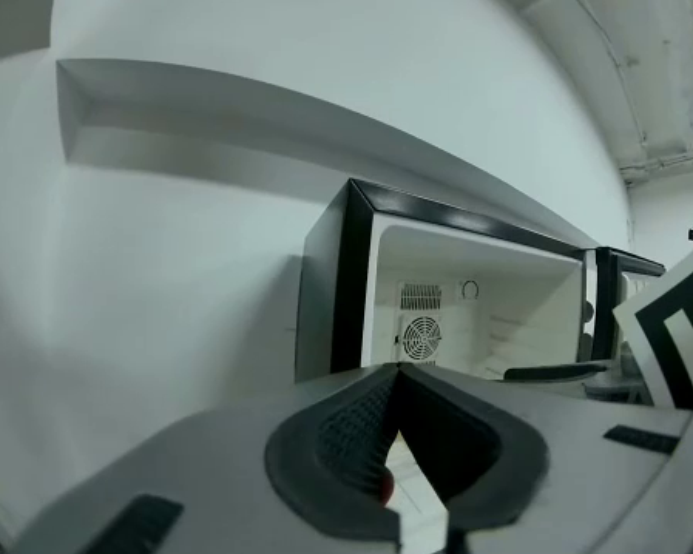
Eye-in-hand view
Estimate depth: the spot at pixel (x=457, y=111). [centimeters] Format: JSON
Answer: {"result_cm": 44.8}
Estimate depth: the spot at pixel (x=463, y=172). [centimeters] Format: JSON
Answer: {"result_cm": 51.6}
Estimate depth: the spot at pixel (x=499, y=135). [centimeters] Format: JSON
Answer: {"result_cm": 51.1}
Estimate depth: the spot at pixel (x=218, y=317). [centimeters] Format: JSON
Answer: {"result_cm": 43.8}
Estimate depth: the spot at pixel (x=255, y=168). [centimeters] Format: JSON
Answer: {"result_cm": 44.8}
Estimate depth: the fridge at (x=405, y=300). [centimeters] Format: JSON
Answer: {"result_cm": 39.3}
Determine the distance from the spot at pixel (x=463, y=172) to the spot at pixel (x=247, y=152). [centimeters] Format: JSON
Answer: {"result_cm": 52.0}
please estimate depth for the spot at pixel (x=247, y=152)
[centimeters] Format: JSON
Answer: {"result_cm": 44.0}
